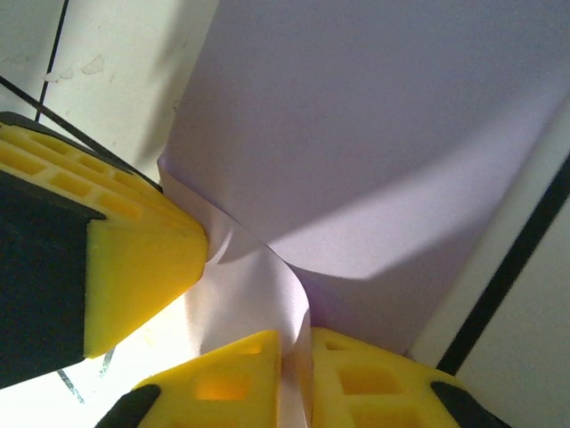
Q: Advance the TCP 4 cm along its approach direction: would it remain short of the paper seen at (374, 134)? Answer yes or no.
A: no
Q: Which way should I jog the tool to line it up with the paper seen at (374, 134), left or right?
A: right
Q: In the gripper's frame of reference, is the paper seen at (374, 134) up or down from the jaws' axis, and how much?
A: up: 5.2 cm
